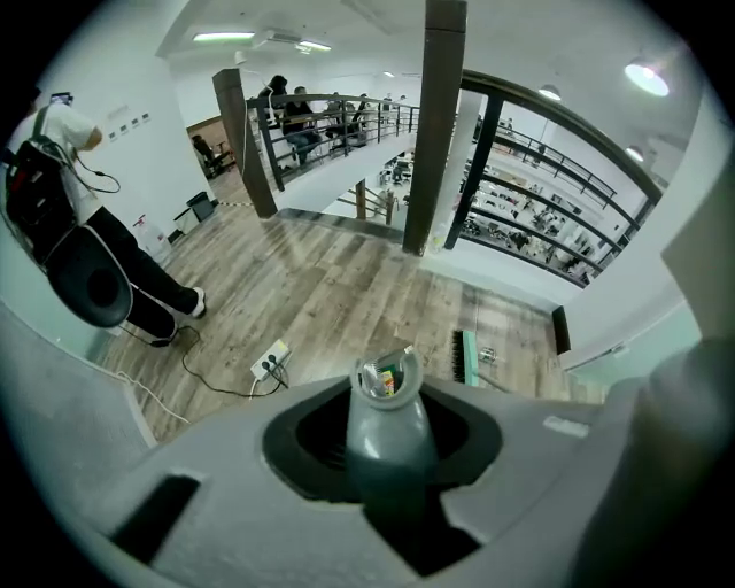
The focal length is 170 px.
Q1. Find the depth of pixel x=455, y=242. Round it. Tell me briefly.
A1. The camera is separated from pixel x=455, y=242 by 1.0 meters.

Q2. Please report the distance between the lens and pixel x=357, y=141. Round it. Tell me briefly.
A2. Pixel x=357, y=141 appears at a camera distance of 2.8 meters.

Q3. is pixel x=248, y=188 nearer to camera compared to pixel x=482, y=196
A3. Yep

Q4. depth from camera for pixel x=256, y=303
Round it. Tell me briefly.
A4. The range from the camera to pixel x=256, y=303 is 0.9 meters.

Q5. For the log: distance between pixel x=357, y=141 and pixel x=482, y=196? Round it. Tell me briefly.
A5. Taking depth into account, pixel x=357, y=141 and pixel x=482, y=196 are 5.3 meters apart.

